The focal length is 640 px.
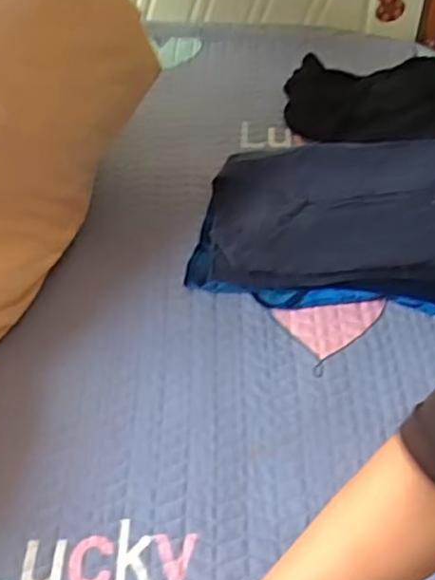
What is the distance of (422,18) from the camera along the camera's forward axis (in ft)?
4.288

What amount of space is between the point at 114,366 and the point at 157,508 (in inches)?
7.59

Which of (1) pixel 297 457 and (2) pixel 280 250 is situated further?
(2) pixel 280 250

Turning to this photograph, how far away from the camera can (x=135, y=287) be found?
0.864 metres

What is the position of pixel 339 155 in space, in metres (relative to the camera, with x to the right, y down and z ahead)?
(0.172, -0.185, 0.918)

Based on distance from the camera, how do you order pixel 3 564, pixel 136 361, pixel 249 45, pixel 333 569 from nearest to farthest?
pixel 333 569 < pixel 3 564 < pixel 136 361 < pixel 249 45

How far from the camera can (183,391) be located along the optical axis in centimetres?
74.1

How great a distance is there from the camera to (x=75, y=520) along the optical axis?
632 mm

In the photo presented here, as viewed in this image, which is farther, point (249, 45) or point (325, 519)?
point (249, 45)

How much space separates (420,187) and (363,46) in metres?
0.544

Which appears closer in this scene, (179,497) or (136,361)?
(179,497)

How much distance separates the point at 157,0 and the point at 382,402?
1225 millimetres

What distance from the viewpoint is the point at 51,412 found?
0.723m

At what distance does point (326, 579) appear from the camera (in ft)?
1.229

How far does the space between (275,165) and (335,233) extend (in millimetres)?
163

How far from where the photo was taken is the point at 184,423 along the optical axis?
0.711m

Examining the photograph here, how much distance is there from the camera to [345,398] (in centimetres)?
72.8

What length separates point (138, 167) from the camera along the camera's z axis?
37.78 inches

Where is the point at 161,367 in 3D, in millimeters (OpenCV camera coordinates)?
(-66, 95, 767)

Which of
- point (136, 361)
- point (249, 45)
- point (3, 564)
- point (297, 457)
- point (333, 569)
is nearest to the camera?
point (333, 569)

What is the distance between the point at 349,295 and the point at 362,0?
81.4 centimetres

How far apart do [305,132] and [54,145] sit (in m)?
0.437

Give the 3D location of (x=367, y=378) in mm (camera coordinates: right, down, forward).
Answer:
(179, 106, 747)
